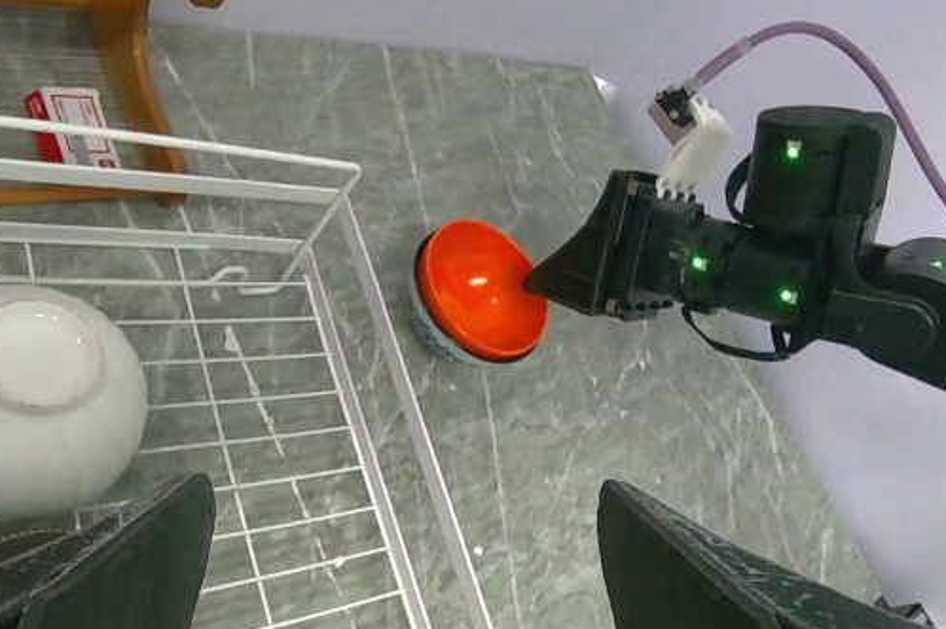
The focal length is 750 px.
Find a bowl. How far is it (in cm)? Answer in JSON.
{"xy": [14, 391], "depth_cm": 31.0}
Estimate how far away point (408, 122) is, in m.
0.700
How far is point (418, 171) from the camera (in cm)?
67.8
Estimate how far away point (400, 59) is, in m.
0.735
